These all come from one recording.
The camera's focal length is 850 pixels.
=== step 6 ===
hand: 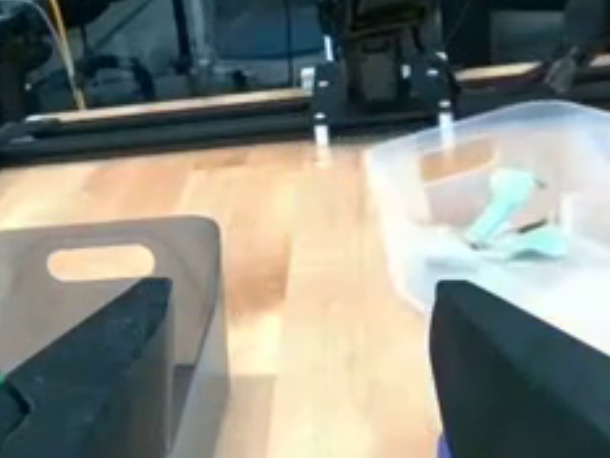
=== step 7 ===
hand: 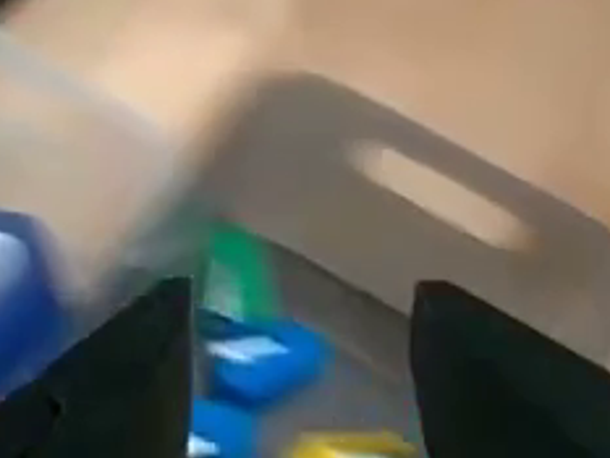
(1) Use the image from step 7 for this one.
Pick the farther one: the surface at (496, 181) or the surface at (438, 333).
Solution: The surface at (496, 181)
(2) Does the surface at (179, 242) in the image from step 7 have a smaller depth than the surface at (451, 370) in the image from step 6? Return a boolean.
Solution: False
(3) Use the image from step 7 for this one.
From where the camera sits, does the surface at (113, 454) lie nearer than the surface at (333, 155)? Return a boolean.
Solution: True
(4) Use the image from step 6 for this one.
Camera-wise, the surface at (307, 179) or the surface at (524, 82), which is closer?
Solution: The surface at (307, 179)
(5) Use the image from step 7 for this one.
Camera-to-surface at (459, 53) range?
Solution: 434 millimetres
